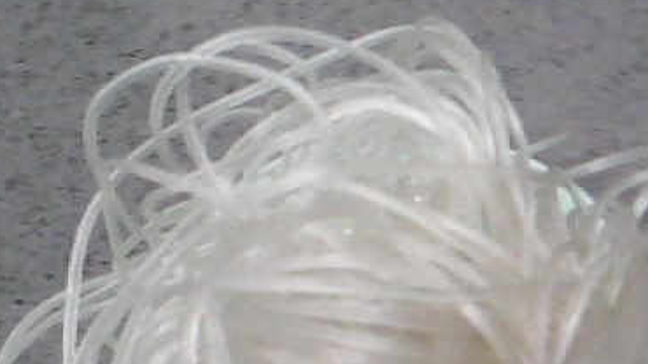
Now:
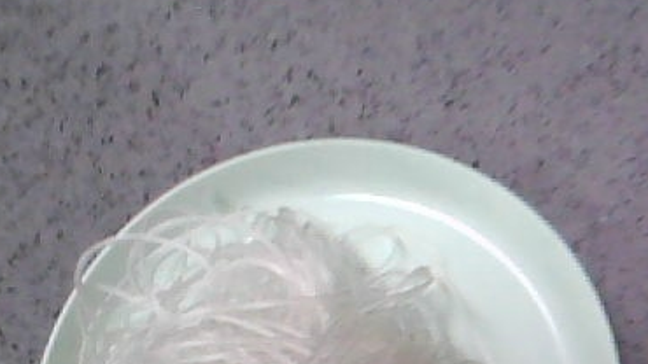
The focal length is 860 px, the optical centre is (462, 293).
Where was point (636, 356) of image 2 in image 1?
out of view
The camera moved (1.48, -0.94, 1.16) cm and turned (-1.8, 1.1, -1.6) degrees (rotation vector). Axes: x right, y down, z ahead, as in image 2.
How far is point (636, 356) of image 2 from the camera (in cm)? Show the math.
Same point in image 1: out of view, so can't triangulate
Estimated depth ≈ 30.7 cm
